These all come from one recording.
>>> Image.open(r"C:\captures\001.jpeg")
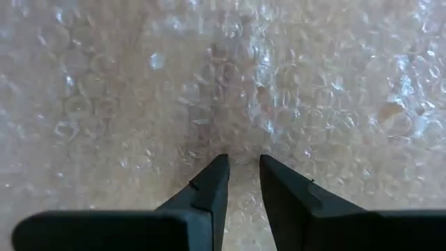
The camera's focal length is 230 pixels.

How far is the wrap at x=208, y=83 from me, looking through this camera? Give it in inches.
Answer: 3.9
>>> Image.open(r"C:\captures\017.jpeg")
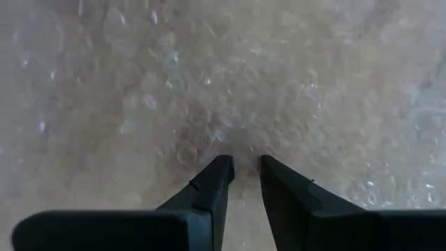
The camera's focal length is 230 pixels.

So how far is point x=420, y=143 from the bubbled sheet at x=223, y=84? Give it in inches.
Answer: 4.1
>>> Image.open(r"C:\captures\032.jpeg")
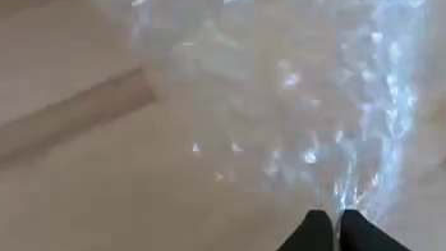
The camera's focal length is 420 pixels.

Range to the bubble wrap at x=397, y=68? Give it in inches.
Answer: 6.5
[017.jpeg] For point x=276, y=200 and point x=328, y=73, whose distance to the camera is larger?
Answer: point x=328, y=73
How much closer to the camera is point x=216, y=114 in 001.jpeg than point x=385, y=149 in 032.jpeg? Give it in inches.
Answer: 2.3
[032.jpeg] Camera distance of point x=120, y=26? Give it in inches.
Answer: 5.8
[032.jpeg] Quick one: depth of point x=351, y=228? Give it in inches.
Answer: 3.4
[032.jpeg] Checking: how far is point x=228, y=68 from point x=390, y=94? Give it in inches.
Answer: 2.7
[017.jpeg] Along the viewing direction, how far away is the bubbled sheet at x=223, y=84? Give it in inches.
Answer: 4.0
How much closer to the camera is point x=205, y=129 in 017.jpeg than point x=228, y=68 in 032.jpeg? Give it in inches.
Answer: 2.0
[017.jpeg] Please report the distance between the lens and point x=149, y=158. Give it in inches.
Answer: 4.1
